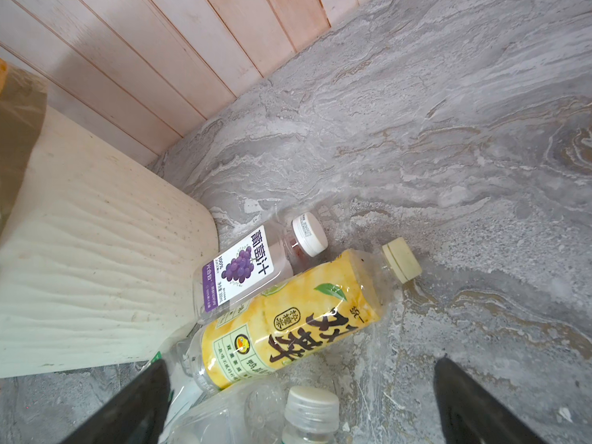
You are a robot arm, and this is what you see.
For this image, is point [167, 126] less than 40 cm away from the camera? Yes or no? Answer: no
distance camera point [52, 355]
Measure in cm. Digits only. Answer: 24
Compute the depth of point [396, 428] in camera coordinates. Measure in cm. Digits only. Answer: 20
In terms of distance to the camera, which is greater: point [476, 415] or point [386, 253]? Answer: point [386, 253]
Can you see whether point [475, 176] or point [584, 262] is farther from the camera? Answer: point [475, 176]
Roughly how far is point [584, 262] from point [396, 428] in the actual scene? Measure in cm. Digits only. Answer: 17
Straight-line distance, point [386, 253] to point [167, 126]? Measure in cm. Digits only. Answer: 51
